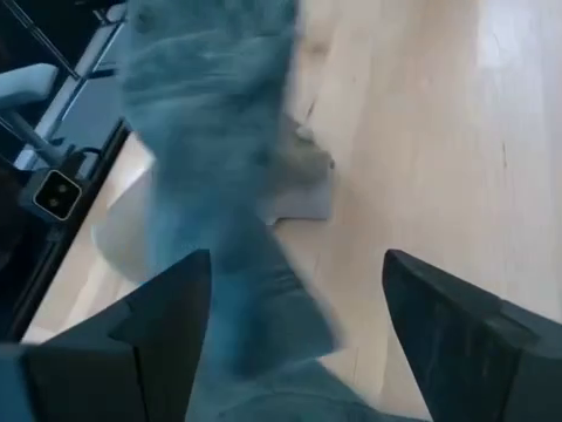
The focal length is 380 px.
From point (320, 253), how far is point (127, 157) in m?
0.272

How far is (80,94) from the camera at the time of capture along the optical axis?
231.0cm

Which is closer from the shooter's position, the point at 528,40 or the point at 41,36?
the point at 528,40

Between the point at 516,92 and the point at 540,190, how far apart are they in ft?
0.312

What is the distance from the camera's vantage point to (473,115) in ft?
1.050

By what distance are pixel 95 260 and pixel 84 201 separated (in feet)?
0.266

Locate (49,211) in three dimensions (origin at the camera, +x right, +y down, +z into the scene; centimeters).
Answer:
(-23.8, 0.1, 37.6)

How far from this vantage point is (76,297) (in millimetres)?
352

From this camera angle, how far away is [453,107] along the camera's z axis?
0.331m

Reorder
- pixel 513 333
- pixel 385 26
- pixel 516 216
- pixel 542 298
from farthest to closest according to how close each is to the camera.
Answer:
pixel 385 26
pixel 516 216
pixel 542 298
pixel 513 333

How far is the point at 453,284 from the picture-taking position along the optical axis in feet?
0.276

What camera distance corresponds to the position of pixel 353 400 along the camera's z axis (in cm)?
23.4

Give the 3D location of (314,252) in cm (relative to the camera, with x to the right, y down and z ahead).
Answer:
(2.6, 3.2, 30.0)

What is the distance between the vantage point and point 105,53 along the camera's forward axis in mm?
2553

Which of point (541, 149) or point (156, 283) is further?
point (541, 149)

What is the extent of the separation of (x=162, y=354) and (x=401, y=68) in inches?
14.54

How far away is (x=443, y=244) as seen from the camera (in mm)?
274

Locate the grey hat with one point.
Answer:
[223,176]
